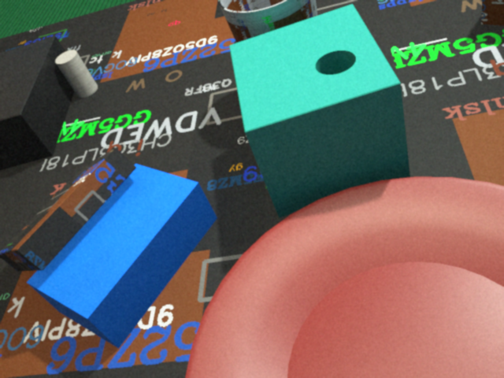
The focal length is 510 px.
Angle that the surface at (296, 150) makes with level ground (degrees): 90
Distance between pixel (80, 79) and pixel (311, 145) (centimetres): 28.5
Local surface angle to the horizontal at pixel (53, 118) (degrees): 90
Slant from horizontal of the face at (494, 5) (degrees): 90
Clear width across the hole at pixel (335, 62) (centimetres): 2.2
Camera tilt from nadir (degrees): 46
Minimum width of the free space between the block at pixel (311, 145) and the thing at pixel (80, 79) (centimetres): 19.6
